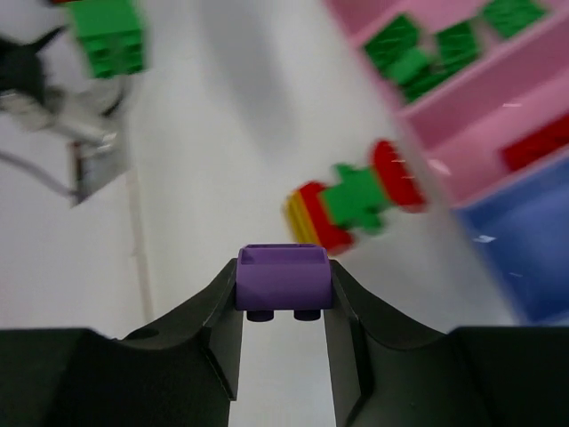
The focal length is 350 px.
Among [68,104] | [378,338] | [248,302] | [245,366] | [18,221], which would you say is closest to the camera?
[378,338]

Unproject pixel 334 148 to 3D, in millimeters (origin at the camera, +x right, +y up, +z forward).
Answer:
(42, 67, 334)

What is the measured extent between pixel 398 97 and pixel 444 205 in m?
0.10

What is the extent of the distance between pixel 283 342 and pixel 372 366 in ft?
0.89

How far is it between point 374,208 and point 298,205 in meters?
0.07

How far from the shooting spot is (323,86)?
35.5 cm

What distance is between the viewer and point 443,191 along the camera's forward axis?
0.904 ft

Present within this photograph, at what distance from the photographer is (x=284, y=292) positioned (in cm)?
11.3

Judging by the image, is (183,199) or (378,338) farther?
(183,199)

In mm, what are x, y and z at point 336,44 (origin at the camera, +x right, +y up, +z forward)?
(47, 179, 357)

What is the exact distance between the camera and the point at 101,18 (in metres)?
0.17

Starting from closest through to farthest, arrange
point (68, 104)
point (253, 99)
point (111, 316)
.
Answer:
point (253, 99), point (111, 316), point (68, 104)

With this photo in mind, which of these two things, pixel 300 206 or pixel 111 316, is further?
pixel 111 316

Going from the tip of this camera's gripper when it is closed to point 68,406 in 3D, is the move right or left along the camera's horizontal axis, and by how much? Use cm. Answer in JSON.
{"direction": "left", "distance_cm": 1.9}

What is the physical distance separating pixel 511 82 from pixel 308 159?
175mm

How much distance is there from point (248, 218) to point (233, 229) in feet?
0.07

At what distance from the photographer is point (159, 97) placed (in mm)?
481

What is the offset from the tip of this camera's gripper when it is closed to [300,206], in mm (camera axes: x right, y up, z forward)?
(11, 31, 155)

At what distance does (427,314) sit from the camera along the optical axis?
26.6 centimetres

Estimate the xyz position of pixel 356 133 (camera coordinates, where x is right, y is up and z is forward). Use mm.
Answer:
(61, 78, 326)

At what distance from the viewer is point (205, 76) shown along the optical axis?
0.44m

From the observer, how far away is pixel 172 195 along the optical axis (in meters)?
0.43

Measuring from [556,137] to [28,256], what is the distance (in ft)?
2.26

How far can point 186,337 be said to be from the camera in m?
0.07

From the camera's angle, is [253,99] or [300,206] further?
[253,99]

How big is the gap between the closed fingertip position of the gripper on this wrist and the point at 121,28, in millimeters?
140

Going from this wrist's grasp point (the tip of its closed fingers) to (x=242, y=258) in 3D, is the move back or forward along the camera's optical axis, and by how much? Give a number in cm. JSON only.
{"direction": "back", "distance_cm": 2.9}
